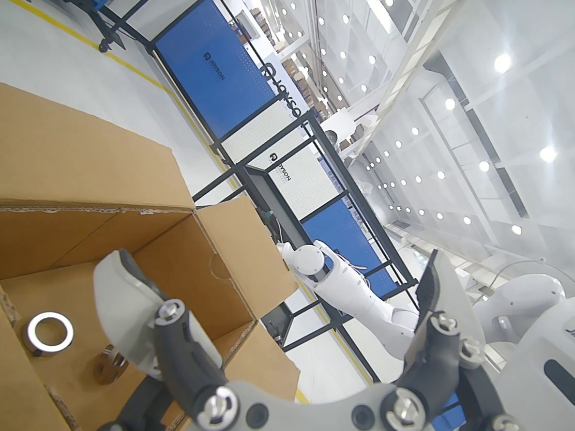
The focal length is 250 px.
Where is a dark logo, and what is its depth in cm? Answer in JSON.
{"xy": [210, 62], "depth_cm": 281.4}
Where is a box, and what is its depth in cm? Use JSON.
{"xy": [81, 187], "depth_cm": 24.1}
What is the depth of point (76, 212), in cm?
25.0
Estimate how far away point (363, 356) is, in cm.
317.0
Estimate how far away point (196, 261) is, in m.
0.45
